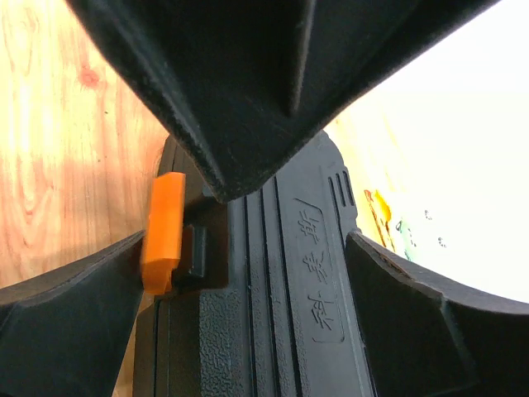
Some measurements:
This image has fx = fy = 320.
**Question:** Determine how far the end effector tips are from the orange latch @ [162, 241]. (Unit: meters) A rough figure will do.
**Answer:** 0.04 metres

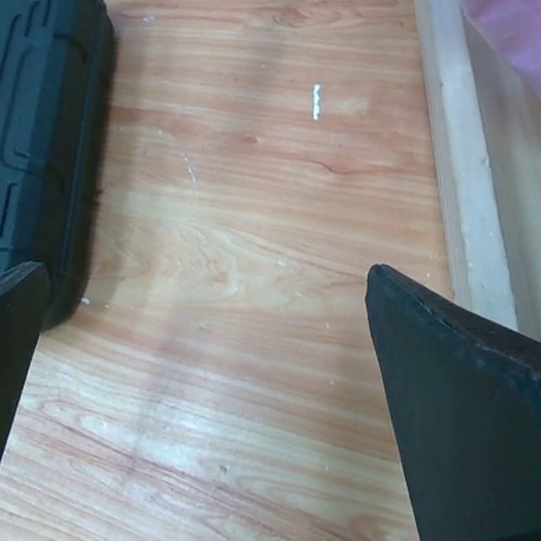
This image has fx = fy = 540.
**Question:** Determine how far the end effector tips are from the small white scrap @ [316, 88]. (Unit: meters) A rough figure will do.
**Answer:** 0.22 metres

